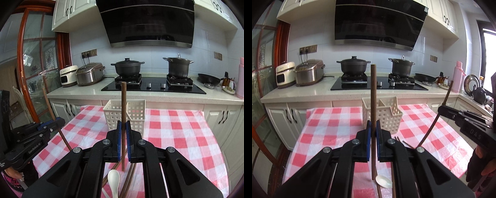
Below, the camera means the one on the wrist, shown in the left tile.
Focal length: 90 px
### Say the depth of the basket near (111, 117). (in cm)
About 33.6cm

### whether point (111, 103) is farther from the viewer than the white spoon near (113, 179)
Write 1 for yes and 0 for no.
1

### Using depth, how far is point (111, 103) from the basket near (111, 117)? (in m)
About 0.081m

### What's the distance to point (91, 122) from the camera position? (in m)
About 0.505m

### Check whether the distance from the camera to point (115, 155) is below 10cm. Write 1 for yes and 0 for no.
1

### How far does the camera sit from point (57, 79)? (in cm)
About 128.6cm

